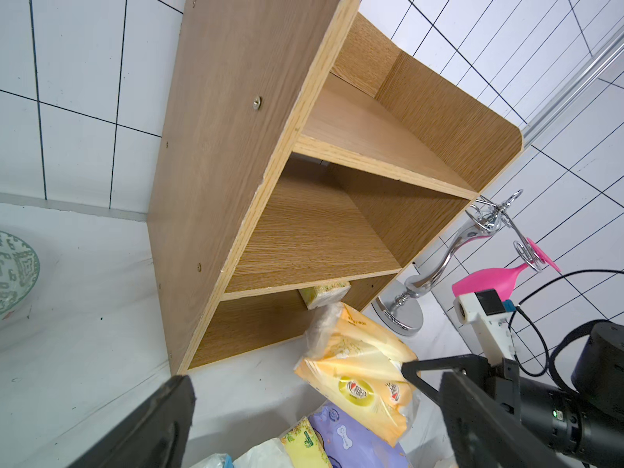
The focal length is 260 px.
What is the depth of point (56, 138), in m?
0.356
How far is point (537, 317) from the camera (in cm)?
64.5
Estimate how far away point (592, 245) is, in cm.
57.8
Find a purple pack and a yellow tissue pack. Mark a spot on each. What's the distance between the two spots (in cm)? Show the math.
Purple pack: at (355, 449), depth ~ 31.3 cm
Yellow tissue pack: at (349, 364), depth ~ 26.8 cm
Offset across the image ~ 11.7 cm
Depth offset = 31.3 - 26.8 = 4.5 cm
Total distance = sqrt(offset across the image**2 + depth offset**2) = sqrt(11.7**2 + 4.5**2) = 12.5 cm
